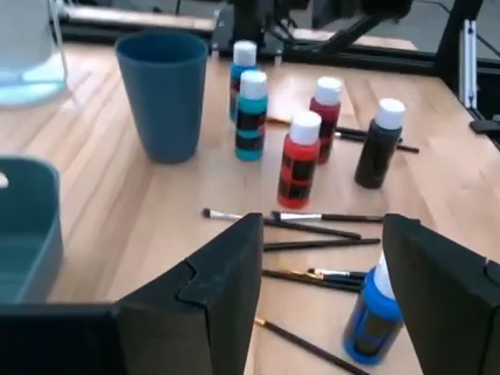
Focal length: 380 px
Query: How long do you think the dark blue cup is?
Result: Best guess, 13.5 cm.
Query: Distance, the blue bottle seen at (x=374, y=304) to the black bottle seen at (x=378, y=144)?
Result: Looks like 19.5 cm.
Query: How much distance lies between the wooden table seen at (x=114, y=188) and the red bottle seen at (x=298, y=163), point to point?
Result: That's roughly 18.6 cm.
Query: how wide the dark blue cup is?
Result: Best guess: 7.0 cm.
Query: Let me know the depth of the red bottle seen at (x=298, y=163).
Result: It's roughly 34.5 cm from the lens.
